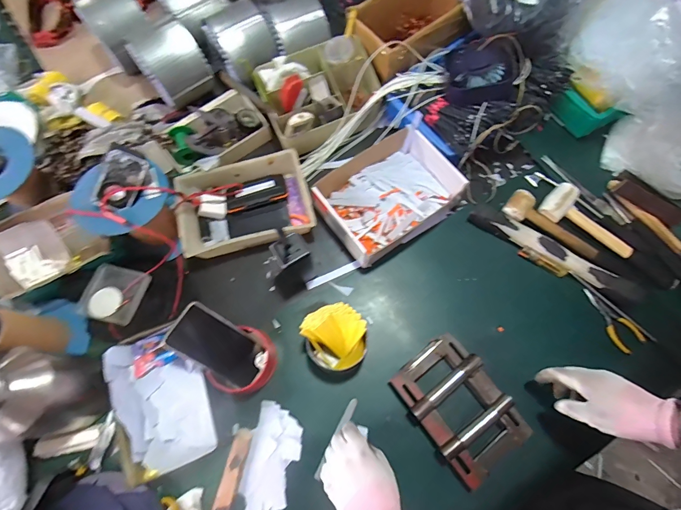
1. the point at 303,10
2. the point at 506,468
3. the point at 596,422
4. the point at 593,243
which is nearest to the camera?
the point at 596,422

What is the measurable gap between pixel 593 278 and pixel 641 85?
1.247ft

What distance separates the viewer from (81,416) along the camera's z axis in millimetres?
585

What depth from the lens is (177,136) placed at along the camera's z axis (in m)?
0.751

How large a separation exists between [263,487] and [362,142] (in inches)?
27.68

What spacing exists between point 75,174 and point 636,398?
0.970 m

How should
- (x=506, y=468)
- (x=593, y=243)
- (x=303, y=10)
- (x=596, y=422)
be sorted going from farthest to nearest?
(x=303, y=10), (x=593, y=243), (x=506, y=468), (x=596, y=422)

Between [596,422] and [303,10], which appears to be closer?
[596,422]

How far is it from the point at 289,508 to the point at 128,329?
1.320 ft

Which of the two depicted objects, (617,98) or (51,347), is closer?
(51,347)

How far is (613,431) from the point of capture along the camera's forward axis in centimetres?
46.1

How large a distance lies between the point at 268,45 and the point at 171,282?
0.553 m

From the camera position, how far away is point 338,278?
68.3 centimetres

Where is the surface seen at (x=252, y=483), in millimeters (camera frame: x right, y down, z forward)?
(-137, 356, 556)

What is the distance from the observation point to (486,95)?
2.118 ft

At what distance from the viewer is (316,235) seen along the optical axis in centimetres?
71.1

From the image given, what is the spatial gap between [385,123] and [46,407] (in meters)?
0.788

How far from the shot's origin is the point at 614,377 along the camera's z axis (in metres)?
0.494

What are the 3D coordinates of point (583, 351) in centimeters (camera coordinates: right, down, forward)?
(43.0, 17.0, 63.2)

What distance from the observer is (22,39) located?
916mm

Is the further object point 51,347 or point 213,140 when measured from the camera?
point 213,140

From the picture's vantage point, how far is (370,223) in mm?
696

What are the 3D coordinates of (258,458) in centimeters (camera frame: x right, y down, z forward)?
(-13.1, 32.3, 56.8)
